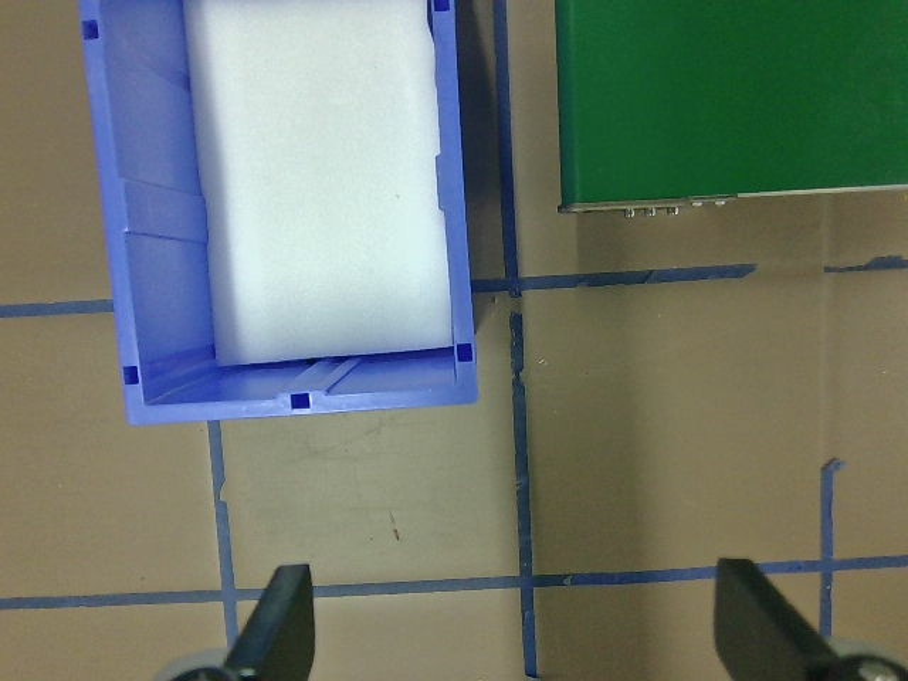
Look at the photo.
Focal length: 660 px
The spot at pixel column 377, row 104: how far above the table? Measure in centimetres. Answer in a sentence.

The spot at pixel column 377, row 104 is 3.1 centimeters above the table.

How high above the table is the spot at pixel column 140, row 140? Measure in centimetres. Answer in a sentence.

Relative to the table, the height of the spot at pixel column 140, row 140 is 10.6 centimeters.

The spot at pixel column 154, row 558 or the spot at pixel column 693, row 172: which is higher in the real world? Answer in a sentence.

Of the spot at pixel column 154, row 558 and the spot at pixel column 693, row 172, the spot at pixel column 693, row 172 is higher.

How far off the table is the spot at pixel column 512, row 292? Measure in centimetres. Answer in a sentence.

The spot at pixel column 512, row 292 is 0.0 centimeters above the table.

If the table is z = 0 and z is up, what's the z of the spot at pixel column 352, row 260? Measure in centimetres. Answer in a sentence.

The spot at pixel column 352, row 260 is 3.3 centimeters above the table.

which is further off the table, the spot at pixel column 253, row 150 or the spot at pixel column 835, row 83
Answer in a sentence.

Of the spot at pixel column 253, row 150 and the spot at pixel column 835, row 83, the spot at pixel column 835, row 83 is higher.

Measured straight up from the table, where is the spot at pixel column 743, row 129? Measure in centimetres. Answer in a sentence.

Measured up from the table, the spot at pixel column 743, row 129 is at 6.8 centimeters.

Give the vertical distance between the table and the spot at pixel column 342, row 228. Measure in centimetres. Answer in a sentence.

Measured up from the table, the spot at pixel column 342, row 228 is at 3.3 centimeters.

